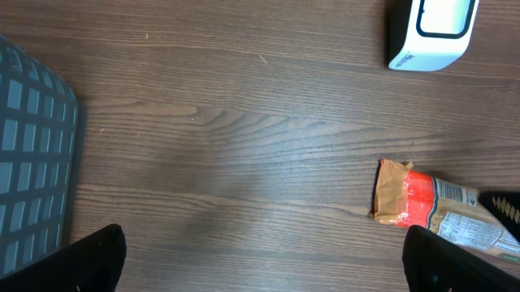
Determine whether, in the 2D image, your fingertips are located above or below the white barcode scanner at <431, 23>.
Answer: below
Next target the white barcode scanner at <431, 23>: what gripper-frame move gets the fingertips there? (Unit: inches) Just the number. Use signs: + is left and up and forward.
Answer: -8.8, 2.6, 12.3
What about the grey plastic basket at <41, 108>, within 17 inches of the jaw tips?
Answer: yes
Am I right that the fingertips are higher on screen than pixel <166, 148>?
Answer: no
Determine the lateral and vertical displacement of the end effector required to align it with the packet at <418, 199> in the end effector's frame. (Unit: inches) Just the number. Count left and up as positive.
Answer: -8.7, -6.2
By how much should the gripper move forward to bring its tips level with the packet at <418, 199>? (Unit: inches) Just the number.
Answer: 9.0
